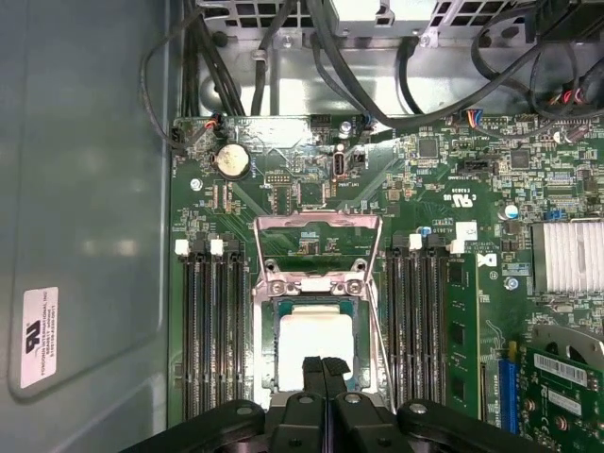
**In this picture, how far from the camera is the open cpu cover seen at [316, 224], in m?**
Roughly 0.235 m

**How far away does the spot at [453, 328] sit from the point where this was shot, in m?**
Roughly 0.214 m

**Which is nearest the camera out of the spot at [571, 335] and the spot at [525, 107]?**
The spot at [571, 335]

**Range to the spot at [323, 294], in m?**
Roughly 0.225 m

